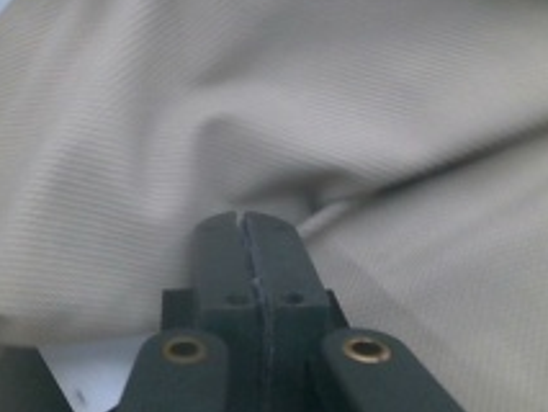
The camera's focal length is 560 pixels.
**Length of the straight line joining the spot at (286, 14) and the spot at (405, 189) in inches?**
1.8

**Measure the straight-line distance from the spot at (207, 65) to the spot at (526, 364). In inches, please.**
3.3

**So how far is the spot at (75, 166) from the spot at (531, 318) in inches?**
3.5

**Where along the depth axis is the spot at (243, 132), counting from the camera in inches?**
4.6

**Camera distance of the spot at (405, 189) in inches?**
5.0

